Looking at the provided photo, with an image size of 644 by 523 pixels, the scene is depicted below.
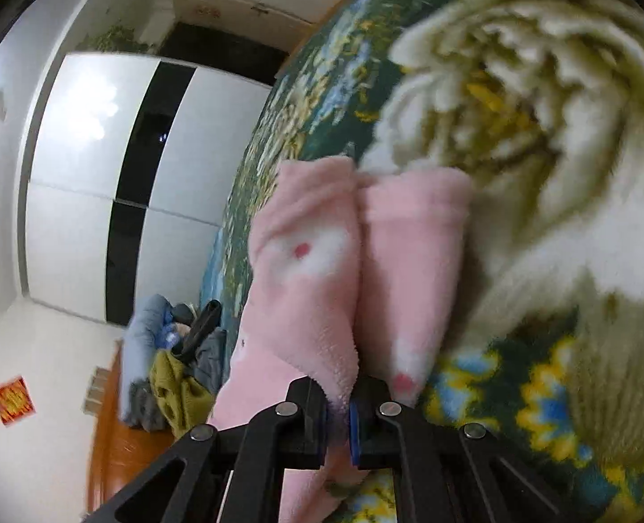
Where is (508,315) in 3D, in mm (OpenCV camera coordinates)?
(57, 16, 69)

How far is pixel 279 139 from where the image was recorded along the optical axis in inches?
19.81

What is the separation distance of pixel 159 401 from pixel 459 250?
0.900 meters

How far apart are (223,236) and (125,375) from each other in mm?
874

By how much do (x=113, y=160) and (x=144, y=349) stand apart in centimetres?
136.0

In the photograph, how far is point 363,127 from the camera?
0.174m

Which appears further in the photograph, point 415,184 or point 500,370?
point 415,184

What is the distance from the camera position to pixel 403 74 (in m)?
0.140

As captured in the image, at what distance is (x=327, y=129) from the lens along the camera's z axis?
9.77 inches

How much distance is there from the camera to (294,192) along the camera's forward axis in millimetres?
129

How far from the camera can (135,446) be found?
956 mm

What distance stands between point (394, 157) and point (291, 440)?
13.4 cm

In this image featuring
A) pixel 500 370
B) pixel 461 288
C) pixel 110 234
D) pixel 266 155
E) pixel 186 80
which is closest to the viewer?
pixel 500 370

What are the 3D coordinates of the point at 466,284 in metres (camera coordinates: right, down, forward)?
(0.050, 0.007, 0.085)

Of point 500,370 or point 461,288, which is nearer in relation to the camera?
point 500,370

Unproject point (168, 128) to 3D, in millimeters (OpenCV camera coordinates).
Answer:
(-1064, -937, 1522)

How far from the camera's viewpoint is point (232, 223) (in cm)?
86.6

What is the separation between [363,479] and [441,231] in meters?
0.111

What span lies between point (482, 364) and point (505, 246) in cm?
3.9

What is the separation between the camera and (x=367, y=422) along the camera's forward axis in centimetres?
7.2

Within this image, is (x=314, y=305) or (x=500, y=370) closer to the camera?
(x=500, y=370)

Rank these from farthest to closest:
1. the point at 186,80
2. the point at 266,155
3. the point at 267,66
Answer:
the point at 267,66 > the point at 186,80 > the point at 266,155

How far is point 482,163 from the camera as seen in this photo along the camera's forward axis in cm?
8.6
